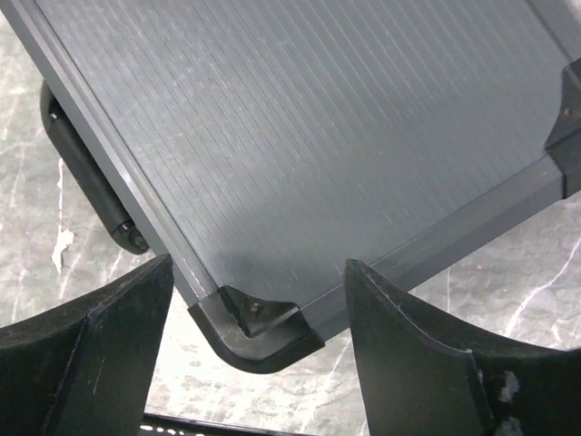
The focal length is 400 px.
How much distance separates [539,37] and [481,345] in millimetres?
149

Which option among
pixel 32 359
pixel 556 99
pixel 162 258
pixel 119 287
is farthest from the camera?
pixel 556 99

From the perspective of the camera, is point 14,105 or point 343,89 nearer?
point 343,89

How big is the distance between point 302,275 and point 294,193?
0.04m

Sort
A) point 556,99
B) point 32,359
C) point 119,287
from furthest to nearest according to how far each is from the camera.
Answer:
point 556,99 > point 119,287 > point 32,359

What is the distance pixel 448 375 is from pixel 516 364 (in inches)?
0.74

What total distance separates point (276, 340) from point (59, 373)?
0.12 metres

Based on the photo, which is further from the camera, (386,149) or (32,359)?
(386,149)

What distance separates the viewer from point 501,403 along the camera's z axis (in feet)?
0.18

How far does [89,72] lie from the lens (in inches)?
6.99

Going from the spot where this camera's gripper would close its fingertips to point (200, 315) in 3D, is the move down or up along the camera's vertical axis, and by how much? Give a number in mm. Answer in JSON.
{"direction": "down", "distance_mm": 27}

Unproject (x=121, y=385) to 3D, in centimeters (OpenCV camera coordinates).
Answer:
(-4.3, 4.3, 9.8)

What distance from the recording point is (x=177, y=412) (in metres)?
0.29

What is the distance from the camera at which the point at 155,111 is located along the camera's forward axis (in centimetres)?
17.6

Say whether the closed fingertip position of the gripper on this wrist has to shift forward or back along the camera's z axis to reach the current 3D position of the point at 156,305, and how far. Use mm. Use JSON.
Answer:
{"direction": "back", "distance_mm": 21}

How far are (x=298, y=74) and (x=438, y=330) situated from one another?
126 millimetres

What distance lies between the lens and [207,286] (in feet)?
0.58

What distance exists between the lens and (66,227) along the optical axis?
0.29m

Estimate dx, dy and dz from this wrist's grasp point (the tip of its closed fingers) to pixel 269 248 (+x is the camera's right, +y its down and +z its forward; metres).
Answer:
(0.003, -0.005, 0.026)

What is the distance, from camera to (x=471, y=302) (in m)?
0.27

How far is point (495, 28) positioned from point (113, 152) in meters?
0.17

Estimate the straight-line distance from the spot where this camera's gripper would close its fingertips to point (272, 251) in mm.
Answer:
26

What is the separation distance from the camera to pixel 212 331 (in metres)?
0.18

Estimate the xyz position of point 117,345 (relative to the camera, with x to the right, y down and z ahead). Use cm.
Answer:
(-4.3, 3.2, 9.6)

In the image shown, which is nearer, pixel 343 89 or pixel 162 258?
pixel 162 258

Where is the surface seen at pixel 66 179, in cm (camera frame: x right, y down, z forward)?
(-17.1, -2.9, 29.0)

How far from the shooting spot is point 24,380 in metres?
0.06
